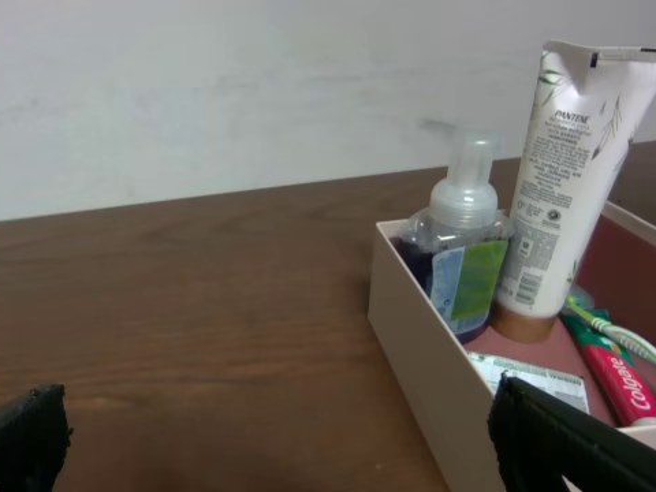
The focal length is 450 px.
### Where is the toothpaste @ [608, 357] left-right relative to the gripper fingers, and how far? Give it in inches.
Right by 9.2 in

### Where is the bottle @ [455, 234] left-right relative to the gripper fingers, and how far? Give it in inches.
Right by 4.8 in

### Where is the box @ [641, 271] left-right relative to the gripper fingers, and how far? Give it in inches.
Right by 10.6 in

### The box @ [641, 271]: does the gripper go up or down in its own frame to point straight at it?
Down

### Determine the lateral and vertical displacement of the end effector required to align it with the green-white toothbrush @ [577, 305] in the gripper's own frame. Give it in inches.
Right by 9.5 in, down by 4.8 in

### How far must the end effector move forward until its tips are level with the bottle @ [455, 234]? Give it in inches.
Approx. 7.6 in

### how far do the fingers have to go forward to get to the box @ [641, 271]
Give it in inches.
Approx. 8.2 in

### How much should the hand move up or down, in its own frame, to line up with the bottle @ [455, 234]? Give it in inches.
Down by 1.9 in

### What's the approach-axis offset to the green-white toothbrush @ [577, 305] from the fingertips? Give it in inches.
Approx. 8.7 in

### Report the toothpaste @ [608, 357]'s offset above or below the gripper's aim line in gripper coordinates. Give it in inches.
Down by 5.1 in

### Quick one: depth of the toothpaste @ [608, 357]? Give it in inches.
Approx. 11.9 in

